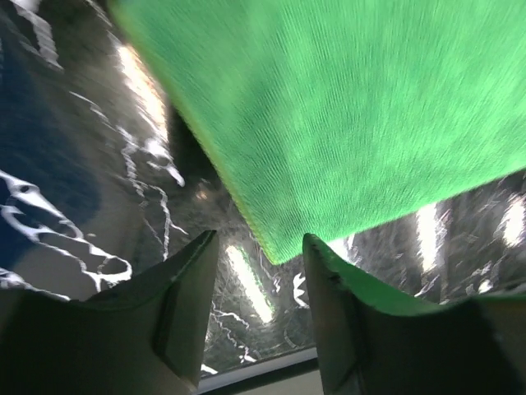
Check the distance from my fingertips to the green microfibre towel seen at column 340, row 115. Answer in mm. A rough figure will do.
66 millimetres
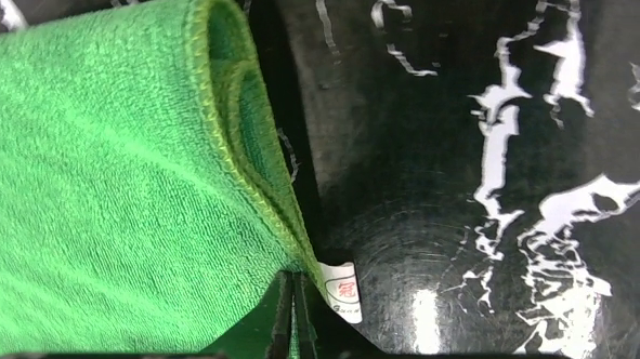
Check the distance from my fingertips to the white label. Answer in mm. A rough figure will do.
18 millimetres
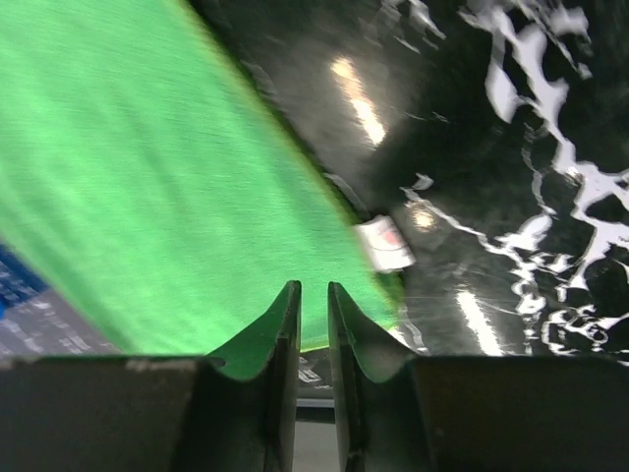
Check the distance from my fingertips to the green towel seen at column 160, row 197. Answer in mm. A rough figure will do.
107 millimetres
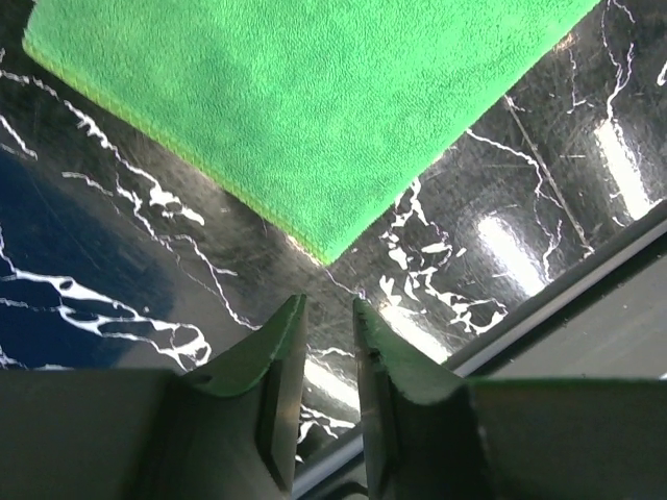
Check the distance from my fingertips to the green towel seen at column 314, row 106. Answer in mm. A rough figure will do.
76 millimetres
